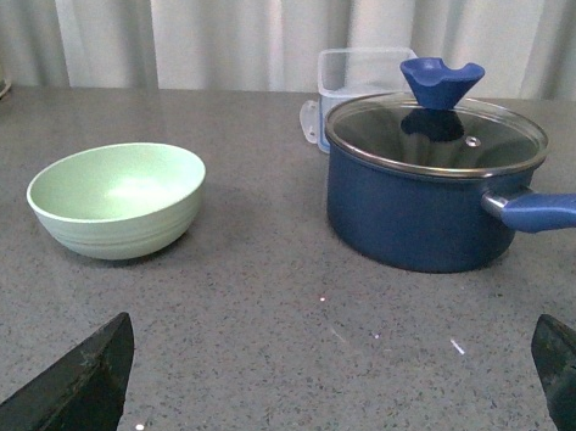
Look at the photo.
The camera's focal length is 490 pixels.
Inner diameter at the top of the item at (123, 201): 13 cm
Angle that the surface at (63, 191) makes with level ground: 70°
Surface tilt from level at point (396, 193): 85°
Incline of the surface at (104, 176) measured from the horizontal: 72°
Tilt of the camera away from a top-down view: 59°
